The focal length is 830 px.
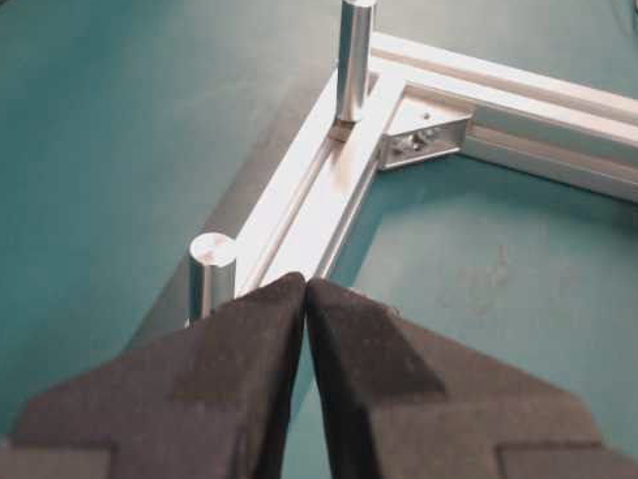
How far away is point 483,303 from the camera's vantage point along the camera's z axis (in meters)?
0.313

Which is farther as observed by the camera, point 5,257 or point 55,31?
point 55,31

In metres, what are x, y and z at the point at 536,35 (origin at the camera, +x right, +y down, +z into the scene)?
(0.117, -0.109, 0.452)

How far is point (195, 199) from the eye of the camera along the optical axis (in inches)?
13.43

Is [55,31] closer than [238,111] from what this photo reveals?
No

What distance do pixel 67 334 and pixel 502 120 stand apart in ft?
0.658

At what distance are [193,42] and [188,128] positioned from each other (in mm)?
70

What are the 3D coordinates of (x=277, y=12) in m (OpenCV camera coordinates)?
(-0.022, -0.122, 0.448)

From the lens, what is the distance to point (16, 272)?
305mm

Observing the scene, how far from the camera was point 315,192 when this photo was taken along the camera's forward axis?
31.8 cm

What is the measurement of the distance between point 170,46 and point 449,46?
0.144 m

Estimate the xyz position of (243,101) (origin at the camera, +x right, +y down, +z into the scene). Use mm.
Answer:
(-36, -65, 390)

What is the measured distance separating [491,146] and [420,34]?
4.23 inches

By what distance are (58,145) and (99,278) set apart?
81 mm

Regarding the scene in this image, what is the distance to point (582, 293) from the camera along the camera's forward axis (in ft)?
1.055

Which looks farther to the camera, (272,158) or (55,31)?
(55,31)

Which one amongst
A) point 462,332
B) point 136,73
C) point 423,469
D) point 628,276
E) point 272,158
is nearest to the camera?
point 423,469

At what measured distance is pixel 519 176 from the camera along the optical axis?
368 millimetres

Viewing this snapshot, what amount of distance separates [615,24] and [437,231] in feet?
0.685

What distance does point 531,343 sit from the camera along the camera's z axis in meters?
0.302

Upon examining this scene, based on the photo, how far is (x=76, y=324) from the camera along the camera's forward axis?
290mm

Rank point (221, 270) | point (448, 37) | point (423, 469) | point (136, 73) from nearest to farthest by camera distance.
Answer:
point (423, 469) → point (221, 270) → point (136, 73) → point (448, 37)

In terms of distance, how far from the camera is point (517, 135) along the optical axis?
14.30 inches
